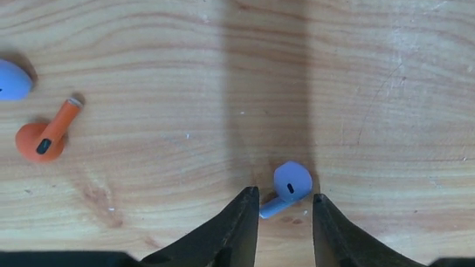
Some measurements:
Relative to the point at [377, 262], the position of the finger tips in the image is higher.
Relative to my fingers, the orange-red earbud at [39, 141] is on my left.
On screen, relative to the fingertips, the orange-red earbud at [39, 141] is higher.
